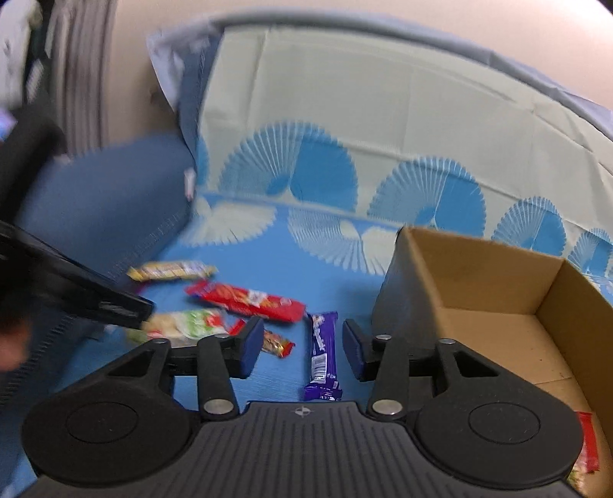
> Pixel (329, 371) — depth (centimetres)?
~26.3 centimetres.
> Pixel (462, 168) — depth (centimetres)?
~50.5 centimetres.
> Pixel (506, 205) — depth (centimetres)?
~51.8 centimetres.
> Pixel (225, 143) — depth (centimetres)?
~51.8 centimetres.
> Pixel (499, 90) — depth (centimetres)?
~43.8 centimetres.
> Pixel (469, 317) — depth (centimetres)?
~32.9 centimetres.
